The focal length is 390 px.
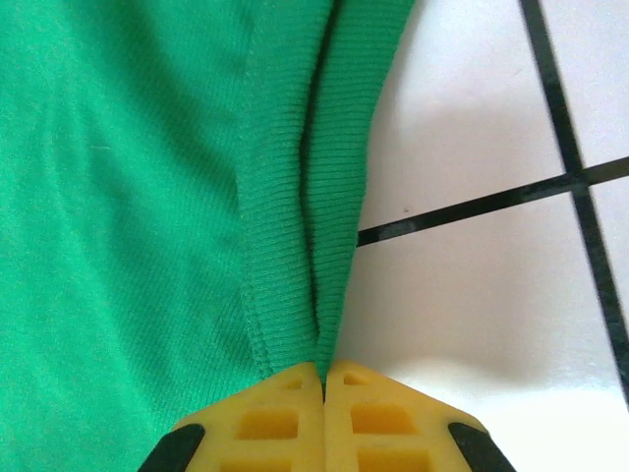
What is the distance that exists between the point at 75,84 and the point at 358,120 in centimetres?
9.0

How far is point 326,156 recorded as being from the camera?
0.314ft

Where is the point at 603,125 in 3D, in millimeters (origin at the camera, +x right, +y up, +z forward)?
(62, 25, 83)

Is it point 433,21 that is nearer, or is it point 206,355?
point 433,21

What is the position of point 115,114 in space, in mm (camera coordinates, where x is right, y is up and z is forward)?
(-59, 37, 113)

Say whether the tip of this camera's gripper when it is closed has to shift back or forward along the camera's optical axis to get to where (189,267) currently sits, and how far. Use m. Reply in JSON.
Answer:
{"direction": "forward", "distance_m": 0.022}

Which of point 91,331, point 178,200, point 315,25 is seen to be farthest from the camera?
point 91,331

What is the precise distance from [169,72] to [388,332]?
0.096 m

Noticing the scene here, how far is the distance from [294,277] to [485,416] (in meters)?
0.061

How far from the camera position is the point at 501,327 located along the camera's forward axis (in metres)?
0.095

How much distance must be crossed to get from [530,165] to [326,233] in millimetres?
50

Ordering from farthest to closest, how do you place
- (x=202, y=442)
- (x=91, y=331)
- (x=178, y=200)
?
(x=91, y=331) > (x=178, y=200) > (x=202, y=442)

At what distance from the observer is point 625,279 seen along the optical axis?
0.085m

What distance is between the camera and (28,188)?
0.135m

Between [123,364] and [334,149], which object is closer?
[334,149]

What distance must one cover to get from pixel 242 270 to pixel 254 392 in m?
0.039

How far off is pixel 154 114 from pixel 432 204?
0.265 feet

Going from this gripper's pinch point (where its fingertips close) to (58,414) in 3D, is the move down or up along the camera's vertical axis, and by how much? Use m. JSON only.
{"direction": "down", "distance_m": 0.032}

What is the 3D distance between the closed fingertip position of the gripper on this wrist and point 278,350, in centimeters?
1.4

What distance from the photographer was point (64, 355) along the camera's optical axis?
141 millimetres

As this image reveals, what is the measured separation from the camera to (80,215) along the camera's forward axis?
12.3 cm

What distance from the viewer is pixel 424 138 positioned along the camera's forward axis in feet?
0.311

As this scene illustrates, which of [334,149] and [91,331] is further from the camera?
[91,331]

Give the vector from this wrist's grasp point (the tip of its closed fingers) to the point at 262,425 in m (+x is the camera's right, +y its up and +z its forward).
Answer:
(-0.012, 0.000, -0.022)

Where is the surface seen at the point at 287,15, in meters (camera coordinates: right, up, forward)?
(-0.006, 0.054, 0.093)

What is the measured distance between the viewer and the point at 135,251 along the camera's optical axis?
0.119 m

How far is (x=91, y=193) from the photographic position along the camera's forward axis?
12.1 cm
